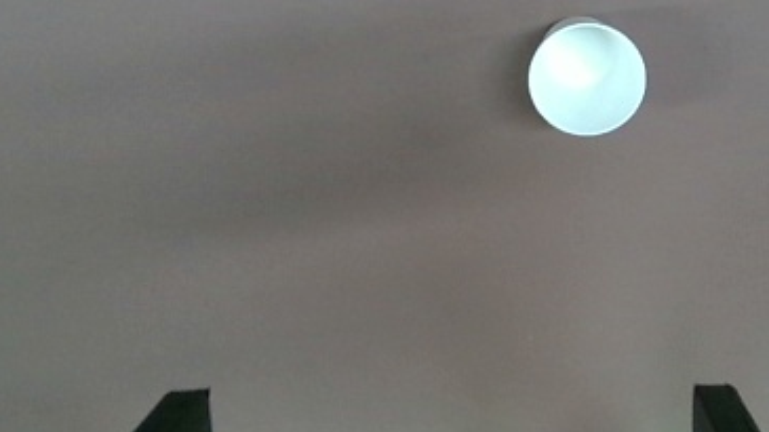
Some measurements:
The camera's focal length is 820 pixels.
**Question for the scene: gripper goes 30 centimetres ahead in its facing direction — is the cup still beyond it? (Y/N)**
Y

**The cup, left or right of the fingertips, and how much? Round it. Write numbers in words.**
right seven centimetres

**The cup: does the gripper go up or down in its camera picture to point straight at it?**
up

